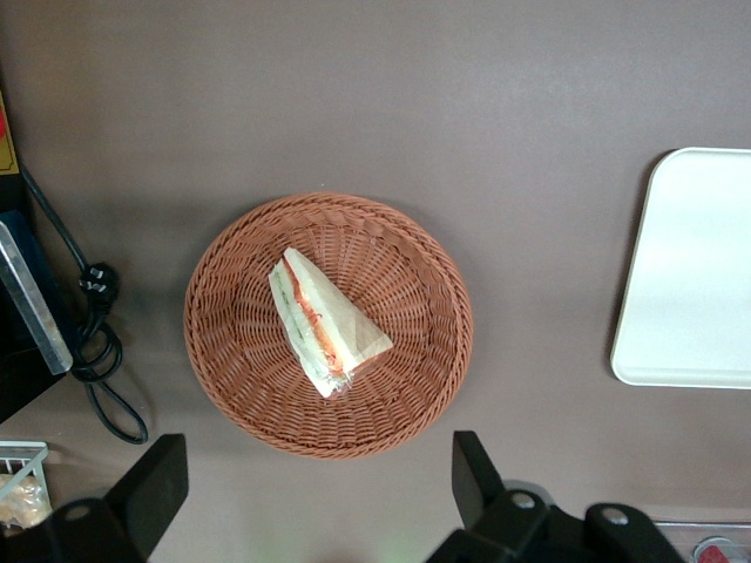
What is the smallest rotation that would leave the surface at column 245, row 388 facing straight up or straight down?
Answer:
57°
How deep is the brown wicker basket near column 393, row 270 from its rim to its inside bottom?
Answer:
4.6 centimetres
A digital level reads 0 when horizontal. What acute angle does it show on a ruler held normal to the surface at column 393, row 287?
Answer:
88°
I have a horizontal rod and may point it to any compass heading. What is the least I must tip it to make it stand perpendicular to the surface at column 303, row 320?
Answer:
44°
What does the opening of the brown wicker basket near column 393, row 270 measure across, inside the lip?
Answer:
27.4 centimetres
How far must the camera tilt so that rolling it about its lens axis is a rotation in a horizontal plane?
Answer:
18°
